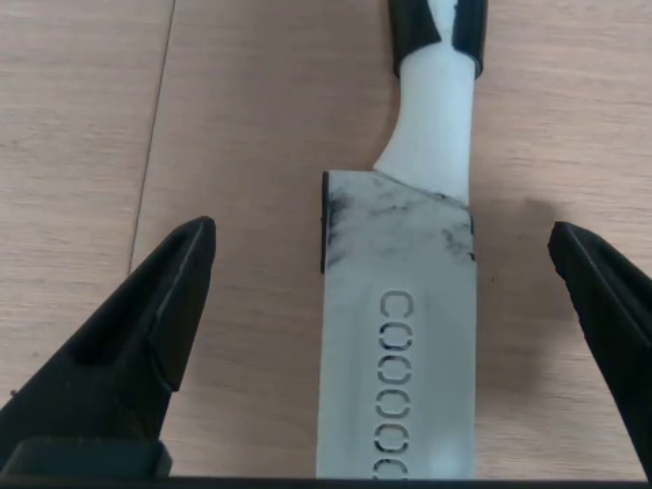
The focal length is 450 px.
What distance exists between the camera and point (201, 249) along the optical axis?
4.56 inches

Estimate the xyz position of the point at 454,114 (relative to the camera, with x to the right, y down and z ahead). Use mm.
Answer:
(42, -42, 143)

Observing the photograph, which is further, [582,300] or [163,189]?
[163,189]

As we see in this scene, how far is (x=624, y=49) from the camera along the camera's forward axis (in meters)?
0.164

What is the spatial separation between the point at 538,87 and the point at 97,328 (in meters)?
0.166

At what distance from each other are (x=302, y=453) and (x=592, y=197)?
0.437 ft

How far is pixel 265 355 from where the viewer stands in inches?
5.79

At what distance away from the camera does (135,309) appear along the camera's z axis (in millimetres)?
91

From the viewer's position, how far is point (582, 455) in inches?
5.28

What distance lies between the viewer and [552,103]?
0.163m

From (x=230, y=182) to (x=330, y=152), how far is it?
38mm

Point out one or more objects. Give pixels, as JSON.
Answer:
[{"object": "knife", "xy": [395, 313]}]

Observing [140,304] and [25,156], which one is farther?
[25,156]

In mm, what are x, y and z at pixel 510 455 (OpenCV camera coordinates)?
(58, 66, 135)

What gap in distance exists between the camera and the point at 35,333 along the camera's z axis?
153 mm

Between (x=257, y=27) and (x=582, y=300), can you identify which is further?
(x=257, y=27)

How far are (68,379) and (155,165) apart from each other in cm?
10.8

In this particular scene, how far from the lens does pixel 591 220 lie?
15.2cm
